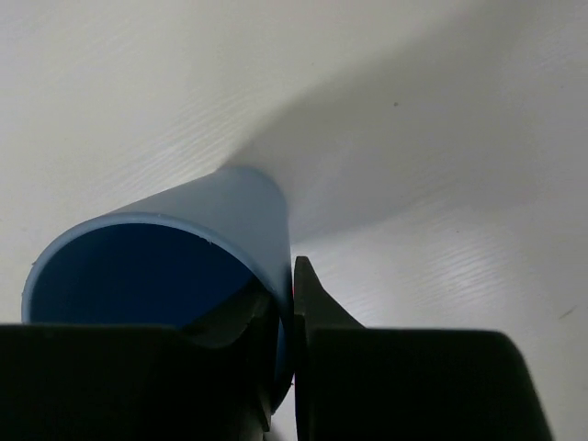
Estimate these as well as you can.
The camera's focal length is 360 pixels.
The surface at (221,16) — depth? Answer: It's roughly 204 mm from the lens.
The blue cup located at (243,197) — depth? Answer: It's roughly 161 mm from the lens.
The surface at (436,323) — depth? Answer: It's roughly 240 mm from the lens.
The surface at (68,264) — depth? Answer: It's roughly 120 mm from the lens.
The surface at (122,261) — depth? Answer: It's roughly 151 mm from the lens.
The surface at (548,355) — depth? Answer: It's roughly 237 mm from the lens.
